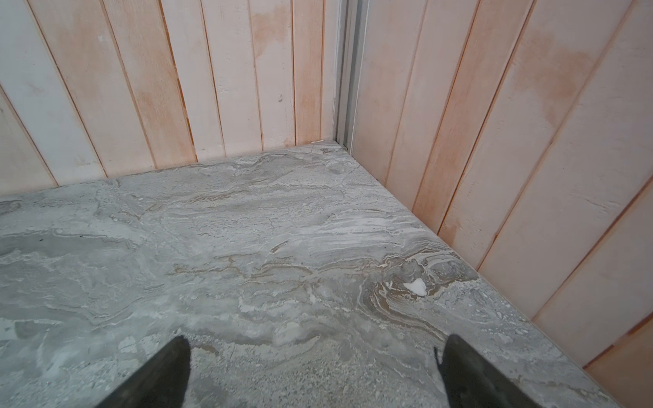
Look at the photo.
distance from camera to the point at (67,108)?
34.2 cm.
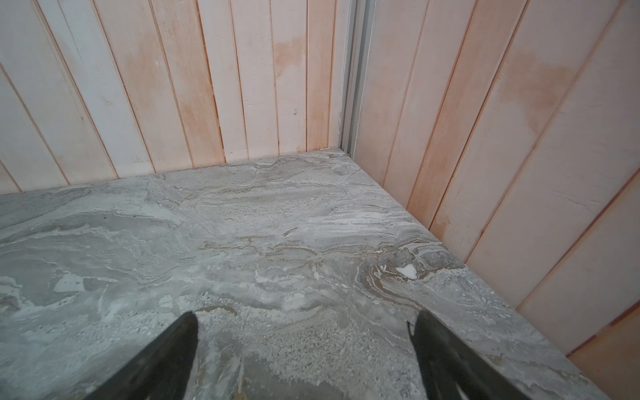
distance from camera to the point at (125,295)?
22.2 cm.
